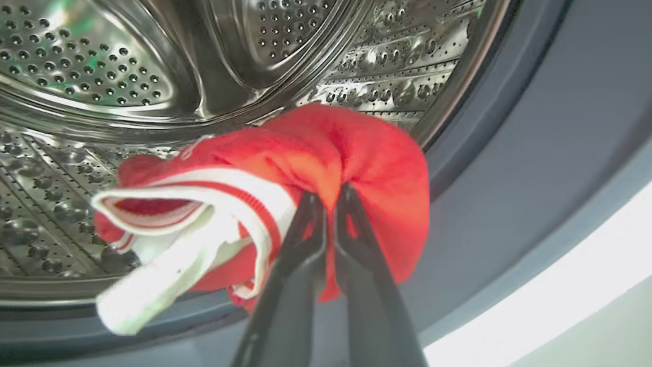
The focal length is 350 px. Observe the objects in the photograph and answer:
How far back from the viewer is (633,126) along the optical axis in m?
0.105

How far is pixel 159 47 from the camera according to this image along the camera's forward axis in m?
0.394

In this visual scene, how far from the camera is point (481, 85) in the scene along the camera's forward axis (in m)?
0.167

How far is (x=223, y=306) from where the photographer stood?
210 millimetres

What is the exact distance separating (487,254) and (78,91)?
1.407 feet

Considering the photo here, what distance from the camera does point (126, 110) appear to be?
41.1 cm

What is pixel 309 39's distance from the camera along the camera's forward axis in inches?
17.97

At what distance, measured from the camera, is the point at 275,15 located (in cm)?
42.6

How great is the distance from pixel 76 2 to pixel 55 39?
0.146 ft

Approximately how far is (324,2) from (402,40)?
0.391 feet

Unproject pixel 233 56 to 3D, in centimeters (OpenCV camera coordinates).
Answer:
(-11.7, -16.0, 43.8)

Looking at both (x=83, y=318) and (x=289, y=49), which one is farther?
(x=289, y=49)

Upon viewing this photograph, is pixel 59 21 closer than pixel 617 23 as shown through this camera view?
No

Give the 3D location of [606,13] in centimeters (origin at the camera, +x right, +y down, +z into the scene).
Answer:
(9.1, -5.5, 10.6)

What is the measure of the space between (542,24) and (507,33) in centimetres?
2.0

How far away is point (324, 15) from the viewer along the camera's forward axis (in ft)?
1.447

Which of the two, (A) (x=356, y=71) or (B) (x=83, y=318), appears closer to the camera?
(B) (x=83, y=318)
